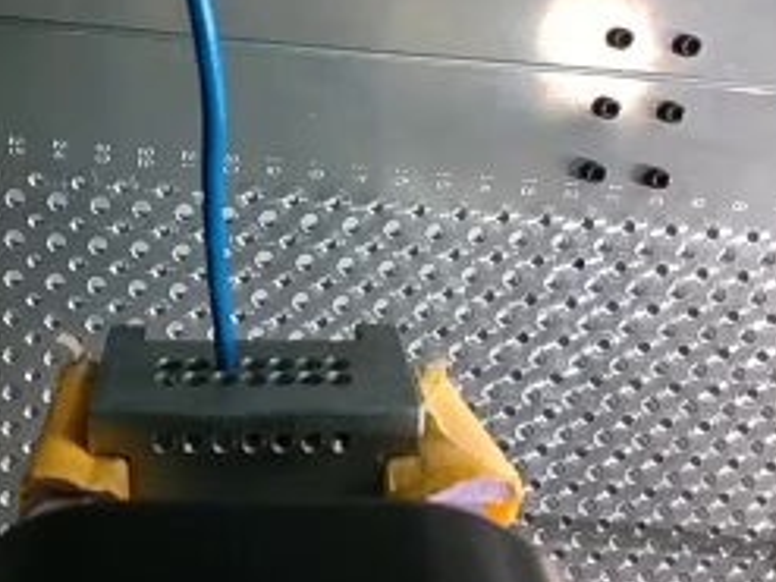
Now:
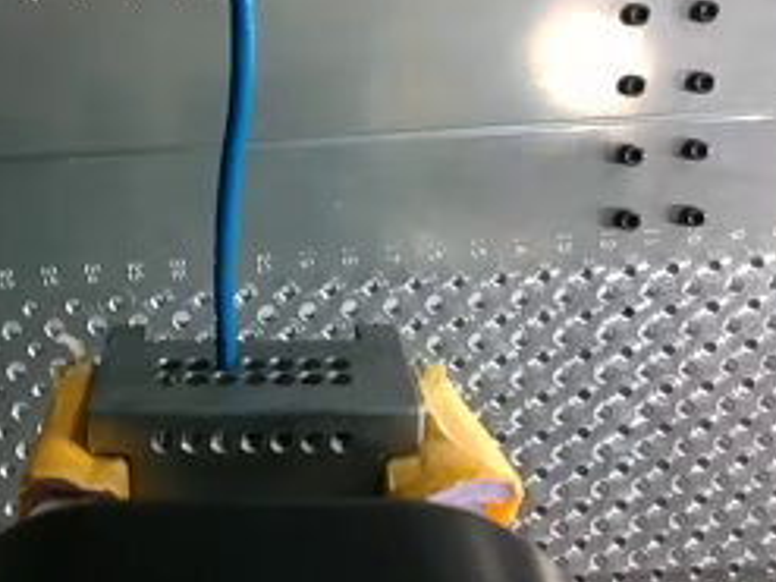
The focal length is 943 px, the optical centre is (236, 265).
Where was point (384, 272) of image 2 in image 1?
[349, 191]
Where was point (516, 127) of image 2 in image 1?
[501, 64]
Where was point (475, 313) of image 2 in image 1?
[431, 244]
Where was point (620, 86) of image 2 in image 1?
[608, 37]
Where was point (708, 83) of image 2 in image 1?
[694, 47]
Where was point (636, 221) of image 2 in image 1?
[601, 175]
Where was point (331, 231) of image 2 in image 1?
[303, 141]
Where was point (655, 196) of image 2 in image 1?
[624, 153]
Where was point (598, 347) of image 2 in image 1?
[544, 294]
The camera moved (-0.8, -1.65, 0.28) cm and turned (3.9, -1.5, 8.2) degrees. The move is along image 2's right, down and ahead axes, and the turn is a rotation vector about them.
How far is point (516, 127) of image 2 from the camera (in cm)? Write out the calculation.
Same point in image 1: (501, 64)
Lens distortion: small
With the camera's turn undone = (501, 64) rotated by (-3.9, 1.5, -8.2) degrees = (497, 92)
Parallax in y = 92 - 127 = -35 px
Pixels from centre = 92 - 265 = -173 px
Depth = (focal length * move down - pixels from centre * move ahead) / parallax = (943 * (-1.65) - (-173) * 0.28) / (-35) = (-1555.95 - (-48.44)) / (-35) = -1507.51 / (-35) = 43.1 cm
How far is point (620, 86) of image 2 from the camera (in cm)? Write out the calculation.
Same point in image 1: (608, 37)
Lens distortion: small
With the camera's turn undone = (608, 37) rotated by (-3.9, 1.5, -8.2) degrees = (599, 50)
Parallax in y = 50 - 86 = -36 px
Pixels from centre = 50 - 265 = -215 px
Depth = (focal length * move down - pixels from centre * move ahead) / parallax = (943 * (-1.65) - (-215) * 0.28) / (-36) = (-1555.95 - (-60.2)) / (-36) = -1495.75 / (-36) = 41.5 cm
